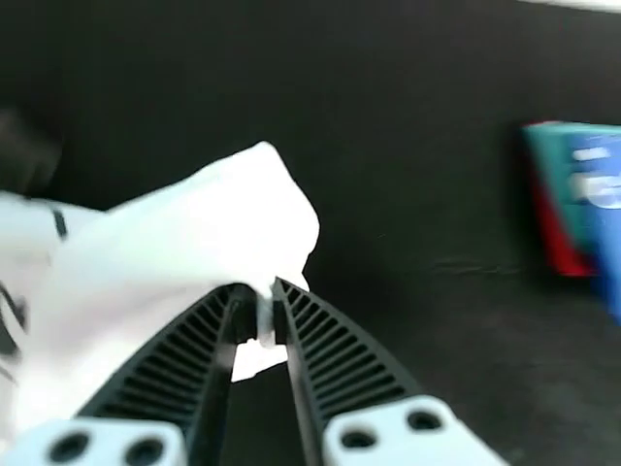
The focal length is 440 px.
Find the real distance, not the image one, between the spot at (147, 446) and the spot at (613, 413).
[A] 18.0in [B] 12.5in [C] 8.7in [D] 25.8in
B

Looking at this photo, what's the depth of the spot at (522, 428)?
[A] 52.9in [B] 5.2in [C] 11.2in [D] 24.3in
C

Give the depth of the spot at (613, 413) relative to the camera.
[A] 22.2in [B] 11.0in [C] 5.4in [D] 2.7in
B

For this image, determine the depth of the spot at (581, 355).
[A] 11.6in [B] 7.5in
A

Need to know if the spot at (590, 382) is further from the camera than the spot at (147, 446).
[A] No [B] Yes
B

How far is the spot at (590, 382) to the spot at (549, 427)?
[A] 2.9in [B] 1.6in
B

